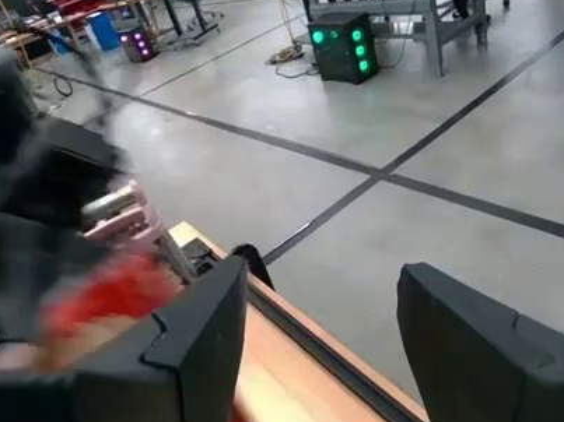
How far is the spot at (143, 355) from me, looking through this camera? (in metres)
0.061 metres.
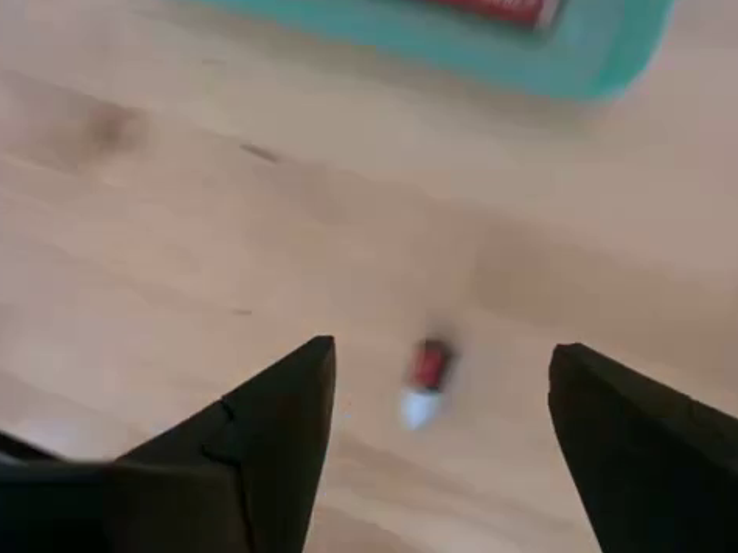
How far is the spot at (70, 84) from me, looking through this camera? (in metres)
0.286 metres.
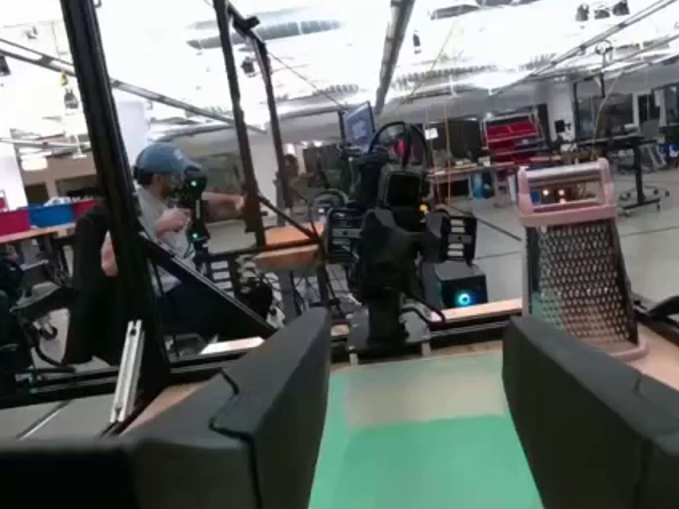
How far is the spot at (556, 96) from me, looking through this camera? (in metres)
5.519 metres.
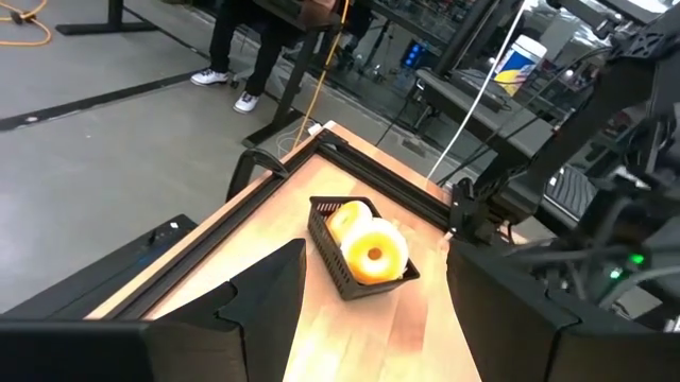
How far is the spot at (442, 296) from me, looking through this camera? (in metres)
0.544 metres.
